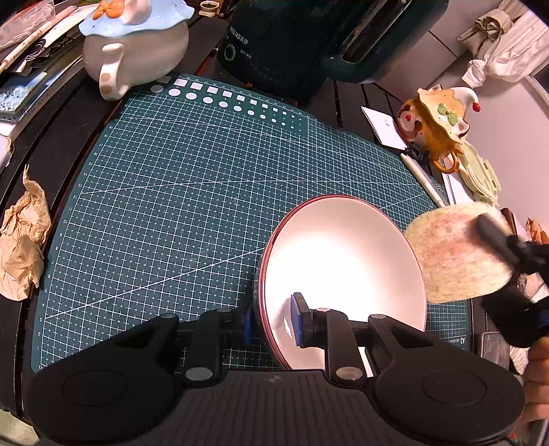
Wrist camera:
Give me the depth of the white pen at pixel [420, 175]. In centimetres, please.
Around 30.4 cm.
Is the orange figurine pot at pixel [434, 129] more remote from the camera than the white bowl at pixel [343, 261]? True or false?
True.
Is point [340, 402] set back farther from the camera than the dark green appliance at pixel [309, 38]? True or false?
False.
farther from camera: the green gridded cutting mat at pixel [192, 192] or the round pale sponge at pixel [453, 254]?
The green gridded cutting mat.
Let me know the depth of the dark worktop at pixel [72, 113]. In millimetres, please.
Around 160 mm.
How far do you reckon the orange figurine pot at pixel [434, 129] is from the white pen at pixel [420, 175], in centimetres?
Around 7.6 cm.
